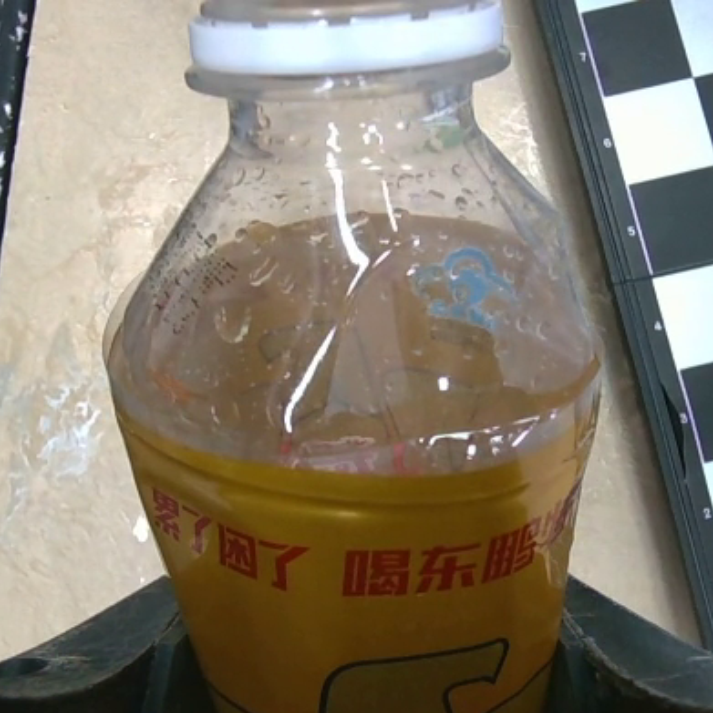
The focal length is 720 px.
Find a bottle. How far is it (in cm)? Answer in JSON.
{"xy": [354, 347], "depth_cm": 6.6}
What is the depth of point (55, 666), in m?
0.074
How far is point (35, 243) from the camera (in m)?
0.288
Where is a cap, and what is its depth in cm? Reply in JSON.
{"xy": [245, 37], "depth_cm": 6.1}
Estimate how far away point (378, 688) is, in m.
0.077
